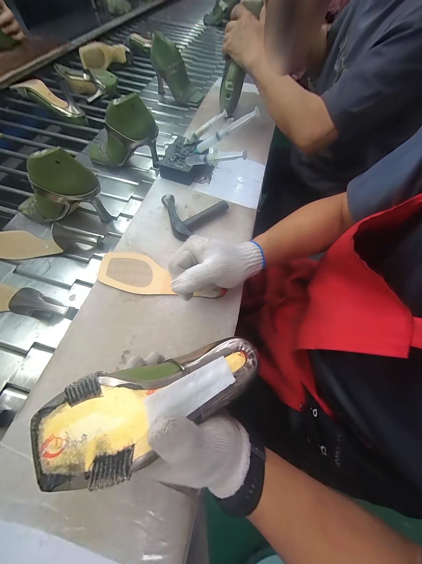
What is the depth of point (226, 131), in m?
0.375
